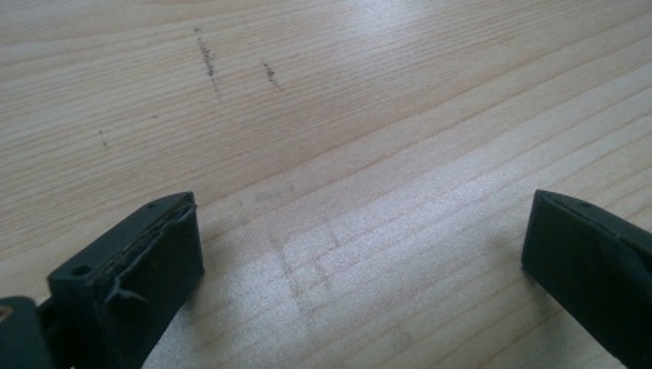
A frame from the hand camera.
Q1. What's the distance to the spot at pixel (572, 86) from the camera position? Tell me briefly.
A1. 5.0in or so.

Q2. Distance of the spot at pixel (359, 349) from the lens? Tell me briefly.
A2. I'd estimate 3.4in.

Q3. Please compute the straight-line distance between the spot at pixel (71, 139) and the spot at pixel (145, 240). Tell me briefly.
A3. approx 3.1in

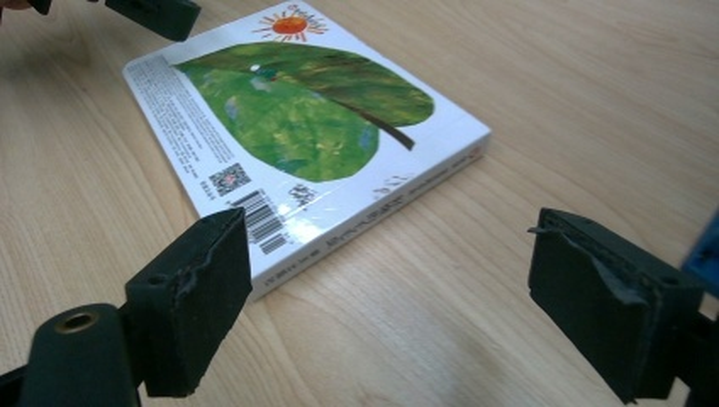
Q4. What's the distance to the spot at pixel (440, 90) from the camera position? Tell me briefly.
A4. 8.3in or so.

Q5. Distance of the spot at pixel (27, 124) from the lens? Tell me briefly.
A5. I'd estimate 8.2in.

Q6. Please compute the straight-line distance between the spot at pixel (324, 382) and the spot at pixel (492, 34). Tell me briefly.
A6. approx 9.1in

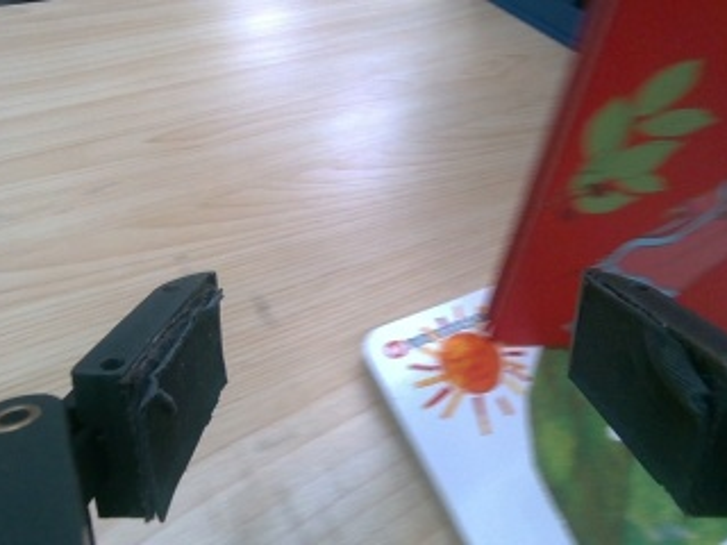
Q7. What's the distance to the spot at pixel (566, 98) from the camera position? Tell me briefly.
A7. 4.1in or so.

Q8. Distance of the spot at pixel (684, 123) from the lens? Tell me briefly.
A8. I'd estimate 4.0in.

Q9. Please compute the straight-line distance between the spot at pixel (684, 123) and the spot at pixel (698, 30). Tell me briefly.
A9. approx 0.7in

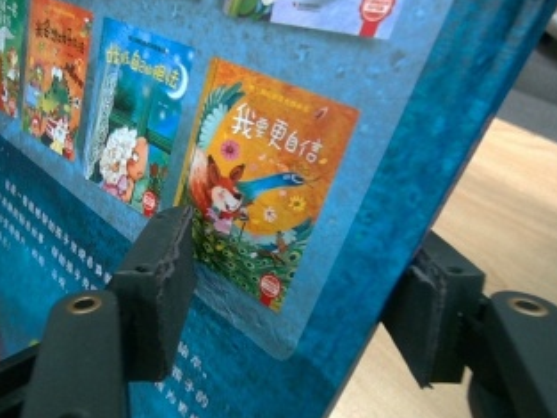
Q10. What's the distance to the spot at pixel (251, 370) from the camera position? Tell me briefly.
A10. 3.7in or so.

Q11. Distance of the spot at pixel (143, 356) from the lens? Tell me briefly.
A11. I'd estimate 2.7in.

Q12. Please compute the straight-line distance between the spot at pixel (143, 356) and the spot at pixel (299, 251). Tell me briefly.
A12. approx 1.5in

